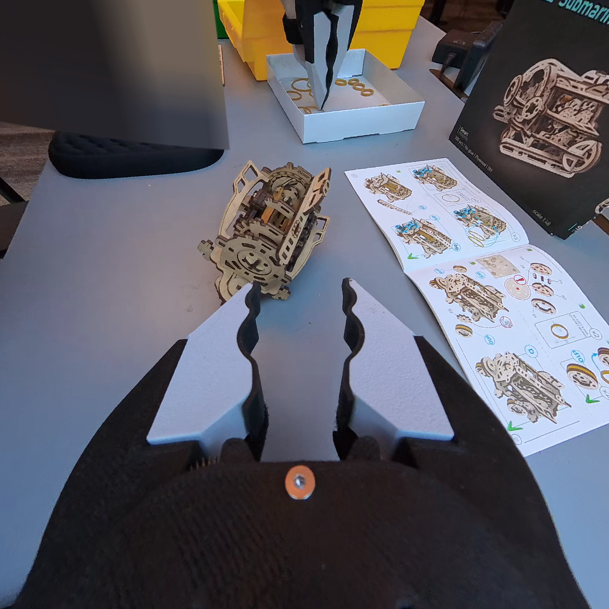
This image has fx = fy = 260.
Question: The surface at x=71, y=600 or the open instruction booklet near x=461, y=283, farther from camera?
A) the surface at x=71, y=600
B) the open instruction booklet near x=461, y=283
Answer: B

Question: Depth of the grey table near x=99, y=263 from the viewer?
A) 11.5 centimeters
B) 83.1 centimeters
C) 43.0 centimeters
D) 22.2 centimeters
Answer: D

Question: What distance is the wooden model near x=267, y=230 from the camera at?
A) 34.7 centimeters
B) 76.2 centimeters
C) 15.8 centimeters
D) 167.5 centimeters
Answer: C

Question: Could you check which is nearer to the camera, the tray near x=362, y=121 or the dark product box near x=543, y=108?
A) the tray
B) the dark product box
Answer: B

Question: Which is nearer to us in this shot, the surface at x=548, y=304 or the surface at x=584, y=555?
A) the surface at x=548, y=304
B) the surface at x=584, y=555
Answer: B

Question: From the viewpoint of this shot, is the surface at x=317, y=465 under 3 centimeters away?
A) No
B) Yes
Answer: A

